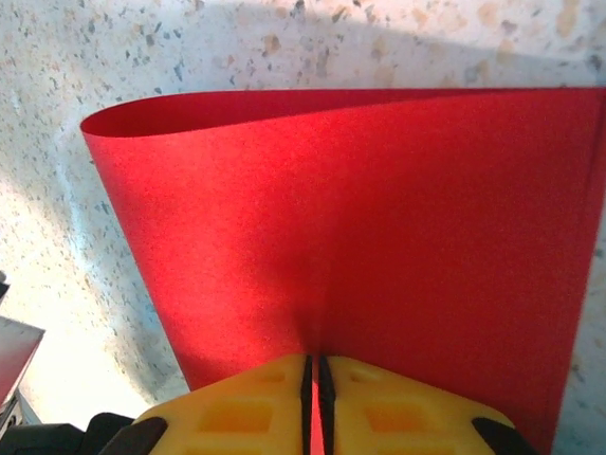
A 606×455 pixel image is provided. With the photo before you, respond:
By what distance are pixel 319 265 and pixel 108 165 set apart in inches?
1.98

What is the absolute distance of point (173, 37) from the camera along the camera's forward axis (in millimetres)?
93

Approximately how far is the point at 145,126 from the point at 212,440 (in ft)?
0.22

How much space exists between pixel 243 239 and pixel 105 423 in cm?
9.0

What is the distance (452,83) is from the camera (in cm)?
5.7

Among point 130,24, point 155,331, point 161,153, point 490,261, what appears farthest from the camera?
point 155,331

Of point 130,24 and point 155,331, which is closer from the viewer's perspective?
point 130,24

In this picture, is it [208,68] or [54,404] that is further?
[54,404]

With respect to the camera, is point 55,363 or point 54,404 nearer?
point 55,363

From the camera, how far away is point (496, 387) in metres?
0.07

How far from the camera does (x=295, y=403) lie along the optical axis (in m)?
0.07

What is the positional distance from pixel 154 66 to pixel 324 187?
0.201 ft

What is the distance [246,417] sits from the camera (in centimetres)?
6.9

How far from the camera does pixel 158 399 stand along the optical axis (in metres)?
0.17

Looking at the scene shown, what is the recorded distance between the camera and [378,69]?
6.4 centimetres

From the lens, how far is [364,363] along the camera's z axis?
0.08m

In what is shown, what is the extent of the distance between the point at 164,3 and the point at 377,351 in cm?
8.7

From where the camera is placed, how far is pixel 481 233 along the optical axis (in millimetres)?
58

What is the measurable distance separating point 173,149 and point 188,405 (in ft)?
0.15

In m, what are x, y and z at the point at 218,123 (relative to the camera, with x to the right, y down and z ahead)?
(-0.018, -0.022, 0.086)

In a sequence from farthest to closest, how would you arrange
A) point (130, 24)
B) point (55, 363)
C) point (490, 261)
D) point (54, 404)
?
point (54, 404)
point (55, 363)
point (130, 24)
point (490, 261)

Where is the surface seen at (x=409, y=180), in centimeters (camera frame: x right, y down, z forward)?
(1.6, -0.7, 6.1)

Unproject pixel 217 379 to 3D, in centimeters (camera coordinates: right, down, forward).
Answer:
(-2.2, 3.8, 10.5)
